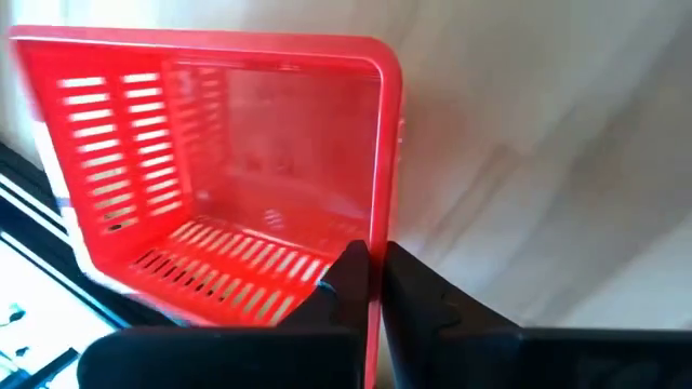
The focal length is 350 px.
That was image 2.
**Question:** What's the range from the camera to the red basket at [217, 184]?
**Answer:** About 18.5cm.

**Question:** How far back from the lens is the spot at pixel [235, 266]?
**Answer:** I'd say 16.7cm.

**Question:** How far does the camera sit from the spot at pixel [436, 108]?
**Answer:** Approximately 13.8cm.

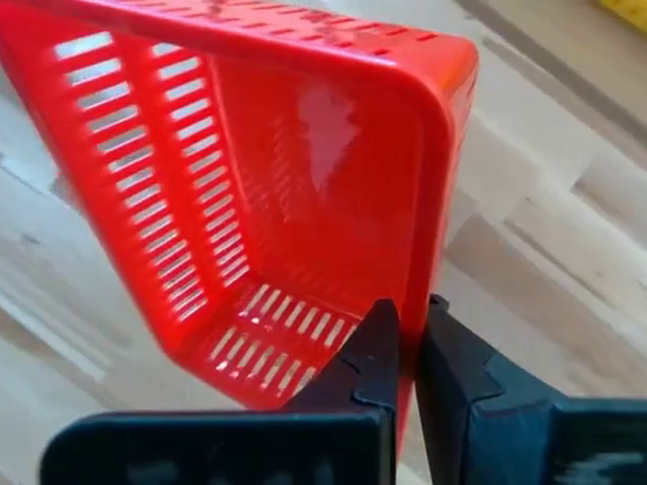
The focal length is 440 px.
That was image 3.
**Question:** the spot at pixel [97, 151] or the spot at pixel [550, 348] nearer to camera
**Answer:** The spot at pixel [97, 151] sits closer.

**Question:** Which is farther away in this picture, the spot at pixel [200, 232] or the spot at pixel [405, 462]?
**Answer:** The spot at pixel [405, 462] is the more distant one.

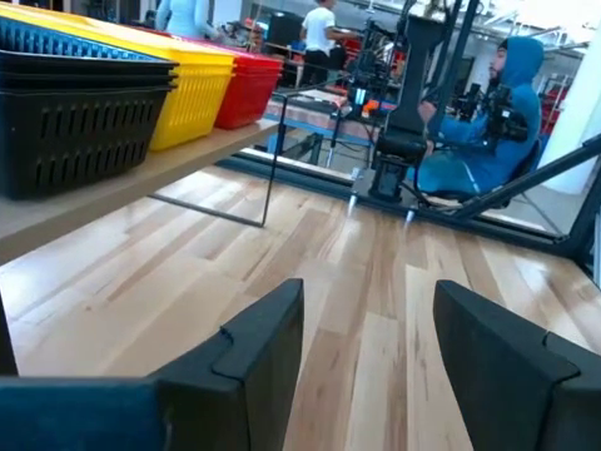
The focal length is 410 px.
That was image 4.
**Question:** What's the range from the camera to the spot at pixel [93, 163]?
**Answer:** Depth: 21.8cm.

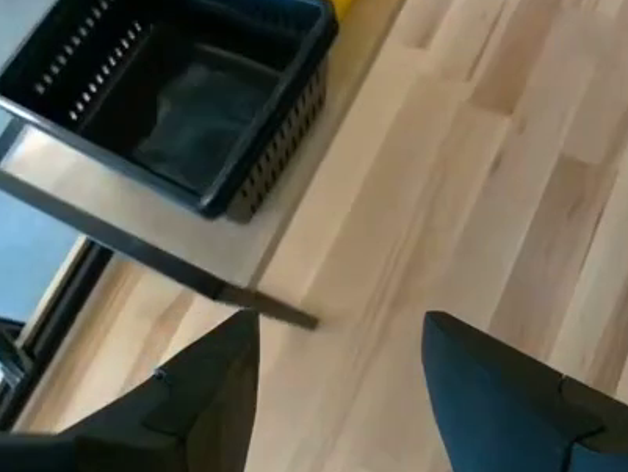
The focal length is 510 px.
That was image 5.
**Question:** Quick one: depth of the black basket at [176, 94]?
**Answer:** Maybe 29.5cm.

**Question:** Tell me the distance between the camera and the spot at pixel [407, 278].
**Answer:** Depth: 39.2cm.

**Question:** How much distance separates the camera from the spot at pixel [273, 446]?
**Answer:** Estimated at 37.0cm.

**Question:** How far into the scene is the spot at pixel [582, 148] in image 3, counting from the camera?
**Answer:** Looks like 28.7cm.

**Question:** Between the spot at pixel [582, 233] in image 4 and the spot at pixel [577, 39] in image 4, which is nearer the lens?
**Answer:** The spot at pixel [582, 233] in image 4 is in front.

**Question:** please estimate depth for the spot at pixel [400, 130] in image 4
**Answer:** That's 68.8cm.

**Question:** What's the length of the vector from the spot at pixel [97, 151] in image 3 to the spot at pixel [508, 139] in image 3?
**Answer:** Looks like 25.4cm.

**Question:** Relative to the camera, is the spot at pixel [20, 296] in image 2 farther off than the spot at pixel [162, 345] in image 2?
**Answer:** yes

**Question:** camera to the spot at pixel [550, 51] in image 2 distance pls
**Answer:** Maybe 11.9cm.

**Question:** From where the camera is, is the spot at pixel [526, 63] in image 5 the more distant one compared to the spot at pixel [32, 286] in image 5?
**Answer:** no

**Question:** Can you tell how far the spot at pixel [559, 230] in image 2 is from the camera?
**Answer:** The spot at pixel [559, 230] in image 2 sits about 13.9cm away.

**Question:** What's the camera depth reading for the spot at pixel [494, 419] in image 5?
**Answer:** Looks like 7.7cm.

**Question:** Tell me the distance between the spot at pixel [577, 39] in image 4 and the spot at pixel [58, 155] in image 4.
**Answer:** roughly 402.7cm

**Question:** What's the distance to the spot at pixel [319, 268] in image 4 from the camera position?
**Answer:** It's about 49.3cm away.

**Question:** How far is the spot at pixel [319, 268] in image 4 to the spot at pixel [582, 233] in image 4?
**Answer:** About 50.4cm apart.

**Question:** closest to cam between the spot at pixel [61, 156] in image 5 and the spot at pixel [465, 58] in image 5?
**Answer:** It looks like the spot at pixel [61, 156] in image 5 is nearer.

